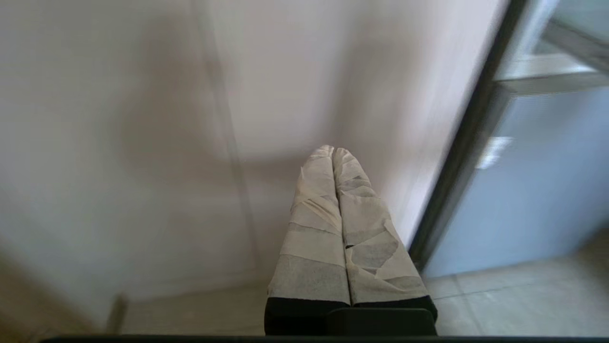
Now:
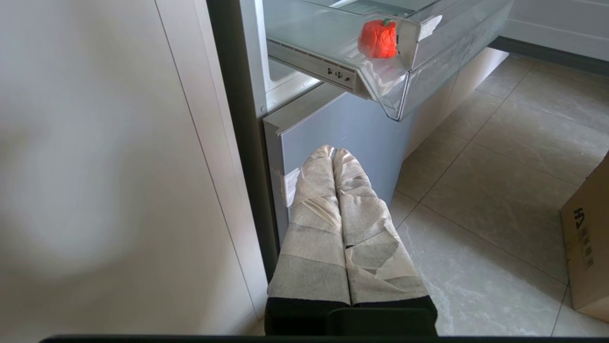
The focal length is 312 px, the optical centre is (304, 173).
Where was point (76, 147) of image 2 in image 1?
[289, 61]
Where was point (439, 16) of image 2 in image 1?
out of view
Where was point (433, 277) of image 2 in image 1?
[520, 297]
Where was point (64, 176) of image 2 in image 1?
[276, 79]
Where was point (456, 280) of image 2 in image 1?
[547, 309]
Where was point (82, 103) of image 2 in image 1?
[305, 29]
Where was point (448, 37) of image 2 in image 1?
out of view
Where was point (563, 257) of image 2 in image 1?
out of view
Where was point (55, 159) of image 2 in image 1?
[276, 65]
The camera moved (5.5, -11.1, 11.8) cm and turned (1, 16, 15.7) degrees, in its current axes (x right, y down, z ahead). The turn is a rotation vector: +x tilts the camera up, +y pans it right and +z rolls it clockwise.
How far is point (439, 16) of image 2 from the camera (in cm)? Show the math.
In image 1: out of view, so can't triangulate
Depth by eye ≈ 37.3 cm
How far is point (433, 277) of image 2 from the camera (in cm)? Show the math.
In image 1: (520, 297)
Lens distortion: small
Without the rotation = (520, 297) rotated by (-1, -16, -15.7) degrees = (432, 241)
Disparity in y = 241 − 277 = -36 px
Pixels from centre = 241 − 173 = 68 px
Depth = (focal length × move down − pixels from centre × move ahead) ÷ disparity = (312 × (-11.1) − 68 × 11.8) ÷ (-36) = (-3463.2 − 802.4) ÷ (-36) = -4265.6 ÷ (-36) = 118.5 cm
